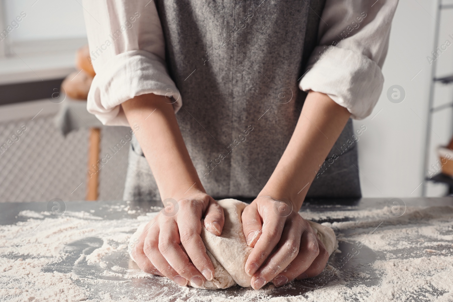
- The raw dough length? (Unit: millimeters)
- around 215 mm
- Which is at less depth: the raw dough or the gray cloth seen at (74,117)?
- the raw dough
